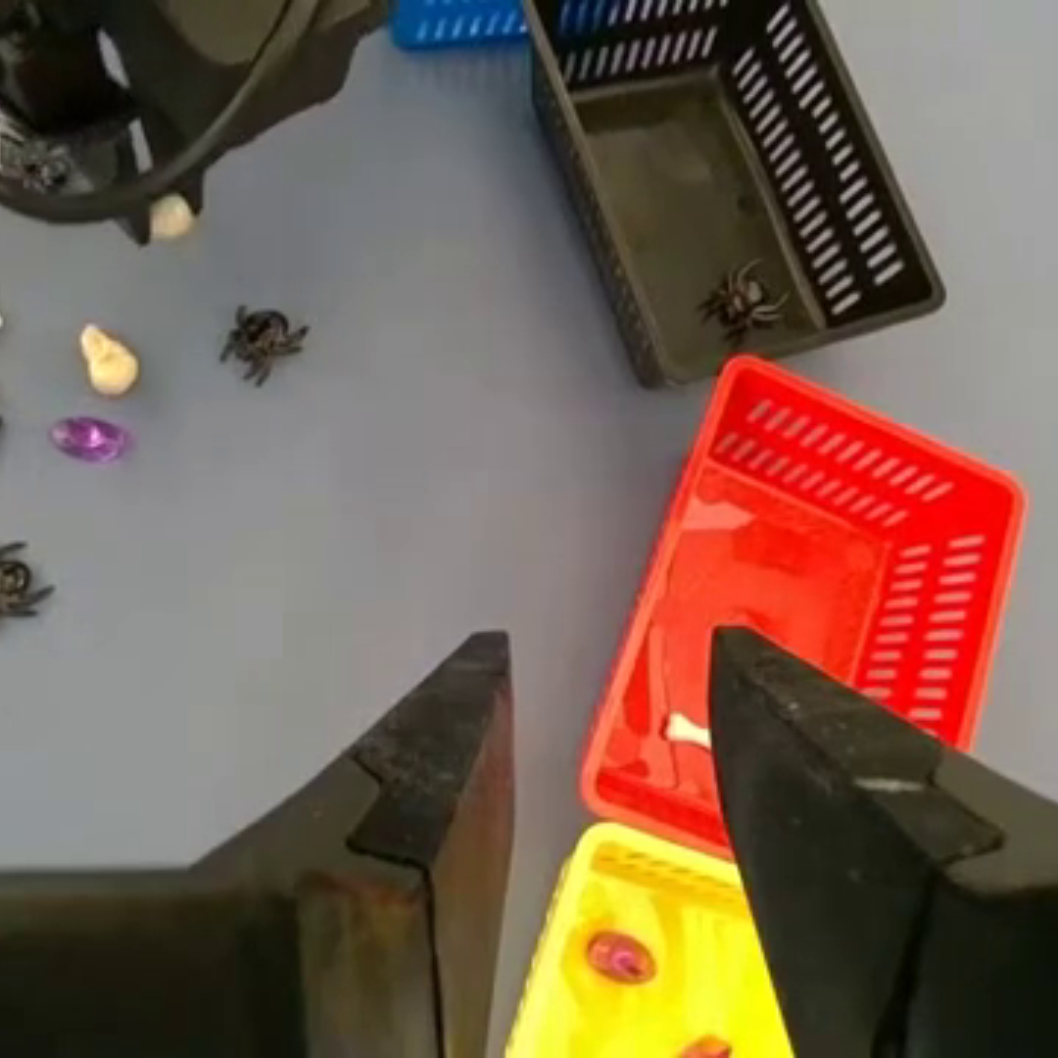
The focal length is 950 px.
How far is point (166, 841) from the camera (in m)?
0.299
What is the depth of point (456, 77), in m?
0.380
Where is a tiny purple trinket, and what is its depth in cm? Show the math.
Pixel: (89, 439)
Edges: (54, 440), (130, 440)
Size in the image = 130 - 54 = 76 px
Actual size ~ 2.5 cm
Depth = focal length * actual size / size in the image = 950 * 2.5 / 76 = 31.2 cm
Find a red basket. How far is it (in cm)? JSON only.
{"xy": [841, 533], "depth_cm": 36.5}
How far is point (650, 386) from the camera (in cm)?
35.8
